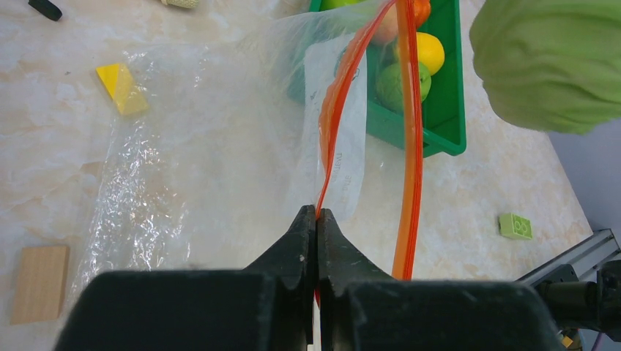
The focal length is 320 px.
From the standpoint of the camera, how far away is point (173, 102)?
313 millimetres

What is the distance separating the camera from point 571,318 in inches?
16.93

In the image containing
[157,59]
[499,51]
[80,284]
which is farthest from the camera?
[157,59]

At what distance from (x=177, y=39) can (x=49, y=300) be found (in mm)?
265

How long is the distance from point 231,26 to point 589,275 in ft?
2.349

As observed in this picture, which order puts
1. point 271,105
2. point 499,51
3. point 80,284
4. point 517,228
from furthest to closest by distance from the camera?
1. point 517,228
2. point 271,105
3. point 80,284
4. point 499,51

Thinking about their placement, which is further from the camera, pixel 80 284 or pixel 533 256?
pixel 533 256

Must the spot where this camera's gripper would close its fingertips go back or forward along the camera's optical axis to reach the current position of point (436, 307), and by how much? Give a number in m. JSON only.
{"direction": "back", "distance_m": 0.118}

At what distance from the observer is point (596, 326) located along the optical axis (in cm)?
40.7

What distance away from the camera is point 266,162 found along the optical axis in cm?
34.1

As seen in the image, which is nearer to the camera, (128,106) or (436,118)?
(128,106)

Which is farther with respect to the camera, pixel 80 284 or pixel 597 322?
pixel 597 322

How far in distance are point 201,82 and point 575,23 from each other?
0.310 m

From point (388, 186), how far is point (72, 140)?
0.336 meters

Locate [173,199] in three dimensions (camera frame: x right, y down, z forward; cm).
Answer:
(-12.9, 2.1, 28.6)

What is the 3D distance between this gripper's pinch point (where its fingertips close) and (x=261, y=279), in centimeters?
11.5

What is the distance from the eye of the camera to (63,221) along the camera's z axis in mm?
243

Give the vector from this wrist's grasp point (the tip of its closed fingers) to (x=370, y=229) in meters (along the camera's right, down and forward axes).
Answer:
(0.065, 0.044, 0.226)

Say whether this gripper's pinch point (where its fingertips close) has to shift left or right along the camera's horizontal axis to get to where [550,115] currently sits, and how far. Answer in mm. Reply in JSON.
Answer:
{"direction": "right", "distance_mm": 107}

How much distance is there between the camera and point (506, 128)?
0.588 m

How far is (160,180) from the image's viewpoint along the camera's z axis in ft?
0.936

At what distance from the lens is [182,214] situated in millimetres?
285

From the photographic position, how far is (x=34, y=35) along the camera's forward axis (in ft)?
0.901

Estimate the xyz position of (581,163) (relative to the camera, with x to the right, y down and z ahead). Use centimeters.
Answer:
(56.2, -2.6, 66.0)

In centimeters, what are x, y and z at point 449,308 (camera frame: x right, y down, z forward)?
(1.3, 1.3, 3.1)

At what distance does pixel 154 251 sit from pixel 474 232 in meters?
0.415

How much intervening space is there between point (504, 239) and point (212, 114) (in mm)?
460
